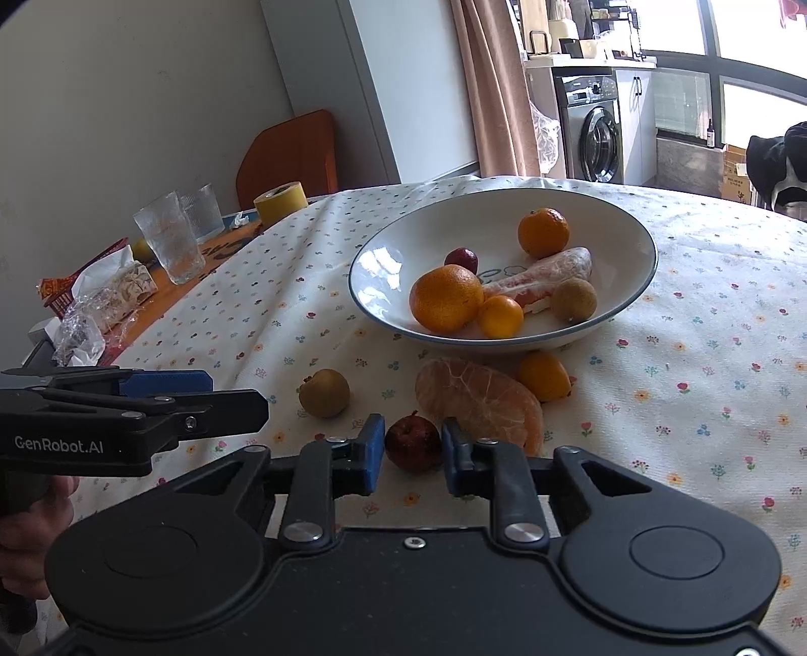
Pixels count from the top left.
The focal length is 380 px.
1. The dark red fruit seen at column 414, row 444 is how far from the camera, in inches? A rough figure will do.
approx. 5 inches
2. Depth comparison between the white bowl seen at column 384, row 267 and the brown fruit seen at column 324, row 392: which is farther?
the white bowl
3. Verify: width of the brown fruit seen at column 324, row 392 > 2.6 inches? Write 1 for yes and 0 for no.
0
4. I'd like the distance from the camera to the yellow tape roll seen at column 281, row 201. [inches] A rough figure will do.
approx. 20 inches
